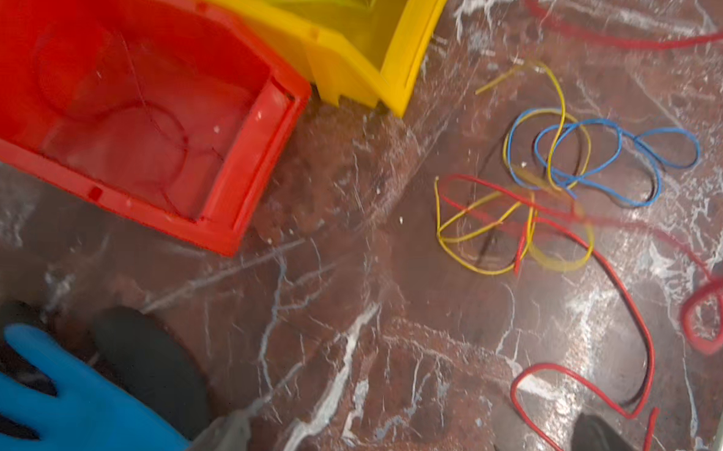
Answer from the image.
1. Checking: how far is the surface at x=244, y=427 from the surface at x=268, y=90? Use inches.
8.3 inches
2. Determine whether the surface at x=47, y=331 is located at a distance greater than 24 inches from the camera. (yes/no)
no
3. need distance the surface at x=19, y=166 to the surface at x=525, y=347
Use inches.
12.0 inches
4. how about the surface at x=317, y=443, is it farther than 6.5 inches from the camera
(yes/no)
yes
